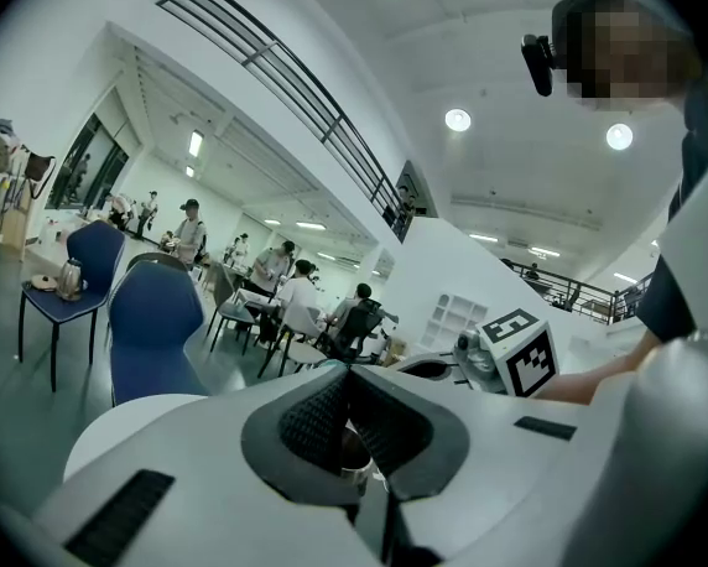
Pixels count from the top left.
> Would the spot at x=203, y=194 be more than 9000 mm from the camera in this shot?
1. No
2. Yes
1
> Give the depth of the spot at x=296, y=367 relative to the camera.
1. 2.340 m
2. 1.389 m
1
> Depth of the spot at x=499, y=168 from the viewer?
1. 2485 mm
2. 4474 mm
2
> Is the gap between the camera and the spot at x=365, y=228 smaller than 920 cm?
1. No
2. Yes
2
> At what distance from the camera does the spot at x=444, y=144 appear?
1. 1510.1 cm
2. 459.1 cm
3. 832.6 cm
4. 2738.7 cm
2
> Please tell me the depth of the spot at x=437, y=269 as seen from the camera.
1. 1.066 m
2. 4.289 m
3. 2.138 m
2
